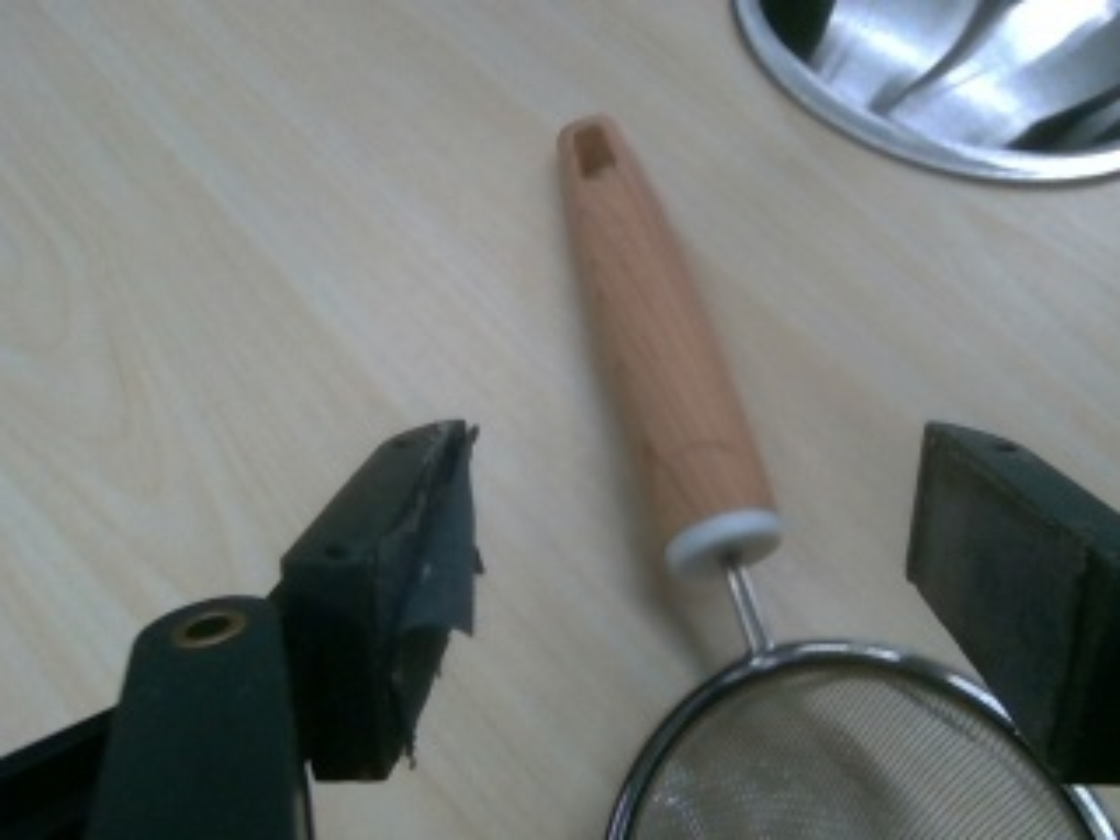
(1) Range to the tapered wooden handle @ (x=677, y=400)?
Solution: ~14 centimetres
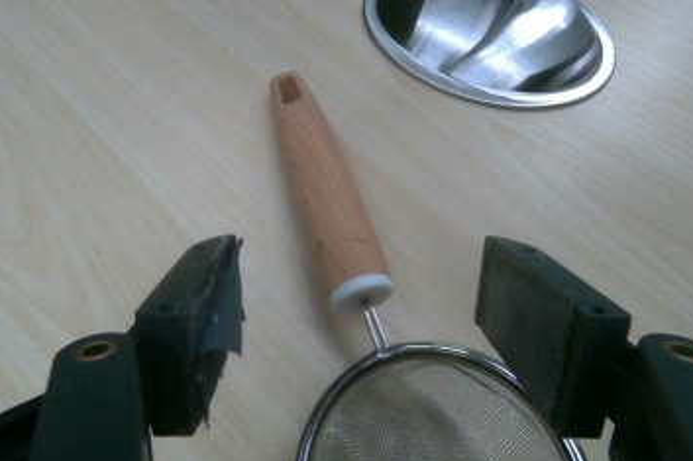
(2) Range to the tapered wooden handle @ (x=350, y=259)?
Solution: ~13 centimetres
